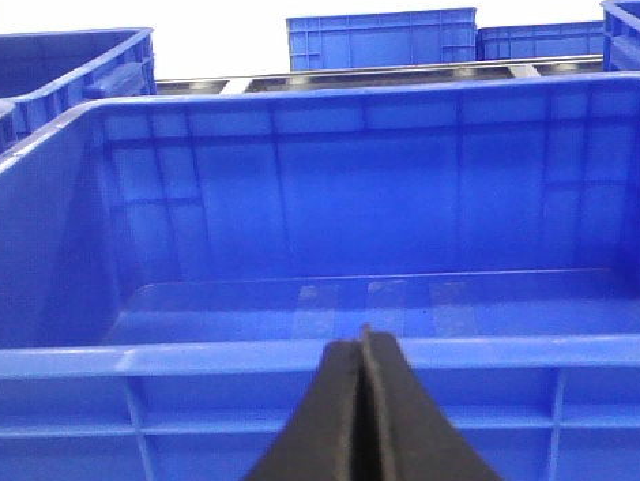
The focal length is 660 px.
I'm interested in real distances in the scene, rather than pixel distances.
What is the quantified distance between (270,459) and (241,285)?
472 mm

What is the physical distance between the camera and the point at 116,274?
1.736 ft

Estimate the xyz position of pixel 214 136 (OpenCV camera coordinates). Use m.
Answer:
(-0.079, -0.078, 0.501)

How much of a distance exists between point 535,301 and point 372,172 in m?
0.155

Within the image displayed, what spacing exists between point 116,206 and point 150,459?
12.67 inches

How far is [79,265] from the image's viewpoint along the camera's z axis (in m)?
0.473

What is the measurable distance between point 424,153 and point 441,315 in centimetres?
12.0

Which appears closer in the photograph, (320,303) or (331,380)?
(331,380)

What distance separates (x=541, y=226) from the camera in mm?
506

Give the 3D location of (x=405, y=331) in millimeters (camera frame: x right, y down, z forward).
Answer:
(60, 64, 471)

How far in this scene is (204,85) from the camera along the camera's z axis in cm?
112.9

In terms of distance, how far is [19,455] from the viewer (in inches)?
9.61

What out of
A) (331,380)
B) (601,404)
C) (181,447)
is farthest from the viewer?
(181,447)

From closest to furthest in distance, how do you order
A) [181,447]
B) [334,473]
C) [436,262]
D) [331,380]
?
[334,473], [331,380], [181,447], [436,262]

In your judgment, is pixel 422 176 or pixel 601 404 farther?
pixel 422 176

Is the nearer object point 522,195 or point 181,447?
point 181,447

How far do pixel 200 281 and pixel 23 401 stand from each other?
32.6cm

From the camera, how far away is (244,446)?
0.233 meters

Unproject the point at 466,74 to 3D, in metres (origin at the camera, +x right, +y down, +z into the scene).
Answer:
(0.240, -0.272, 1.071)

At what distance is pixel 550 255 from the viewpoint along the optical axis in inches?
20.32

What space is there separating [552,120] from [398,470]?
17.25 inches

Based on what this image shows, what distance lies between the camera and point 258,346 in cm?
21.3

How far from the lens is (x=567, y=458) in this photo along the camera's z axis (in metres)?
0.225
